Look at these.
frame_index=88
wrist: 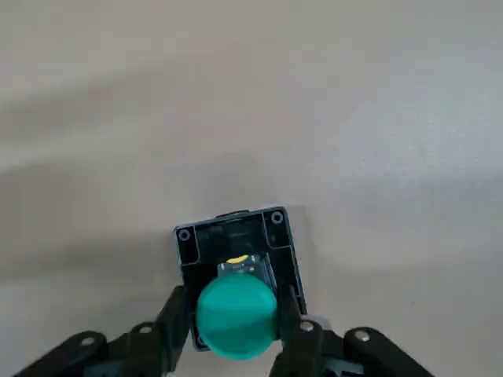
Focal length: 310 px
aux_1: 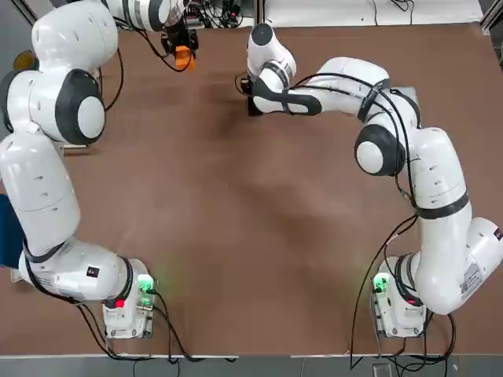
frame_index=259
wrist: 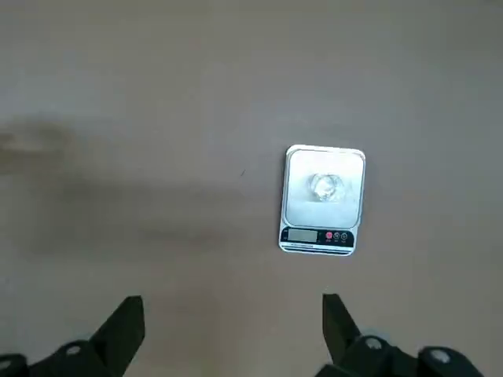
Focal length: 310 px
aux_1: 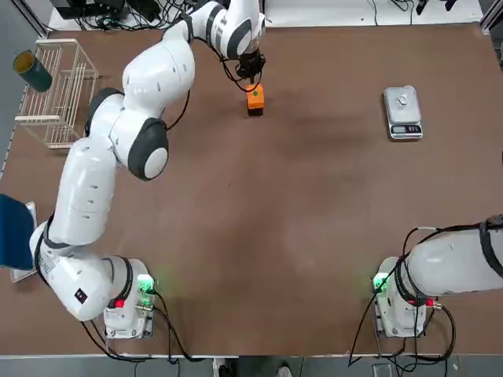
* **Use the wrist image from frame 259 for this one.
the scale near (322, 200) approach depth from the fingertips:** 40 cm
